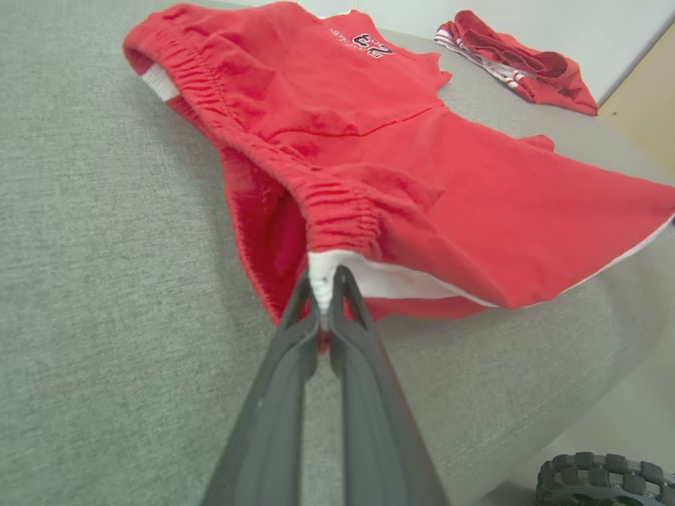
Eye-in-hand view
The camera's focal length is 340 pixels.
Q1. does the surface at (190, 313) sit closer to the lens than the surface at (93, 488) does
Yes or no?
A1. No.

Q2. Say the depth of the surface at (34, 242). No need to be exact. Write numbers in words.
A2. Twelve centimetres.

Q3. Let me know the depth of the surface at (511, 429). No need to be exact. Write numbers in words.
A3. Seventeen centimetres.

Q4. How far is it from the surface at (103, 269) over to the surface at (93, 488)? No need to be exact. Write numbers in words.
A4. Eight centimetres.

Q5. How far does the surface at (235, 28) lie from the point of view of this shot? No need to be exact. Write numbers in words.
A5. Twenty centimetres.

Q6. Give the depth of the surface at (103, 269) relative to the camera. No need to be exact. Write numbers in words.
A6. Thirteen centimetres.

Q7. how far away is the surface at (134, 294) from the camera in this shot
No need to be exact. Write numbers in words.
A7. Thirteen centimetres.

